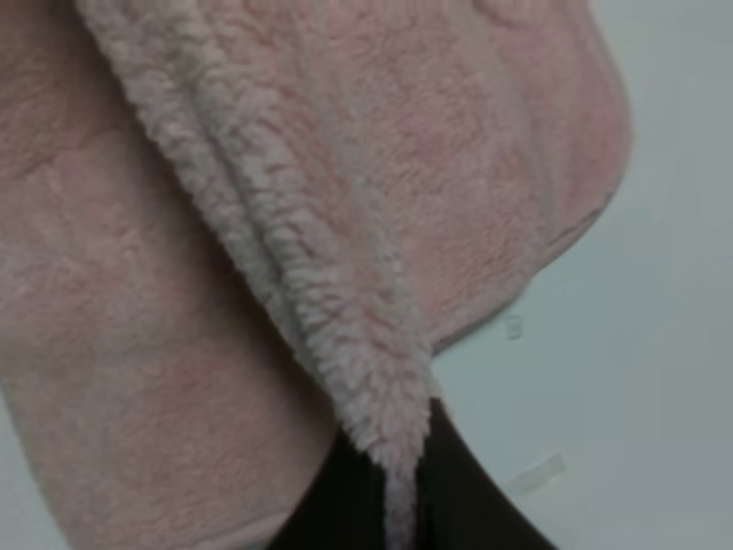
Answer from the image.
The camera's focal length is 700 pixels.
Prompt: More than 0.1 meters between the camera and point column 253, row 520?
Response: Yes

